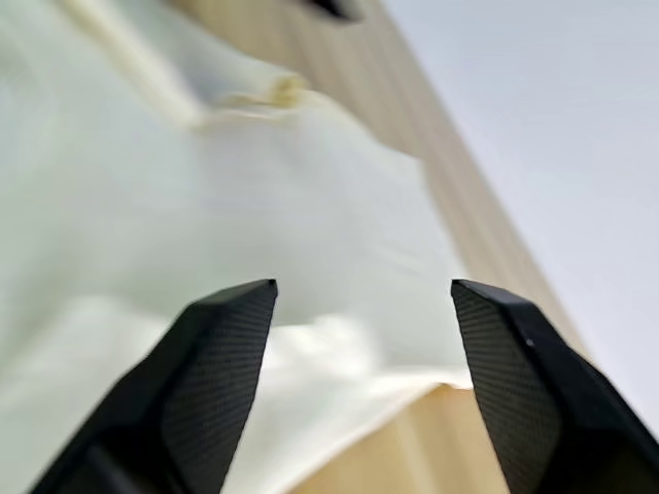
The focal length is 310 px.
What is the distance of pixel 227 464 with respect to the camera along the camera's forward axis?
0.236ft

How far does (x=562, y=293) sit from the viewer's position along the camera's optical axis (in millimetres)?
527

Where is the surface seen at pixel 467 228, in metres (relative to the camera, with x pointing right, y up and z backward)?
(0.207, 0.054, -0.492)

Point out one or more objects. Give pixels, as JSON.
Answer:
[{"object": "T-shirt", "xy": [206, 206]}]

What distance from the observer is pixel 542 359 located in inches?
2.34

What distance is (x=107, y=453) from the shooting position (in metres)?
0.047

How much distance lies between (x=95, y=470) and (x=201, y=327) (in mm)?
27

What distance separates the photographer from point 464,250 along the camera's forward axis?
0.455 m

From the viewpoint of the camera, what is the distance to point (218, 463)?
0.068 meters

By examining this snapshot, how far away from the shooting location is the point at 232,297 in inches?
3.01

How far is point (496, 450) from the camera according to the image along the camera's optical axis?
73mm

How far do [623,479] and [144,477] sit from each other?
0.251 ft

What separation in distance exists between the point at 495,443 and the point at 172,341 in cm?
7.5

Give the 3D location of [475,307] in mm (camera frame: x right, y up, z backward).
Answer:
(37, -12, -83)
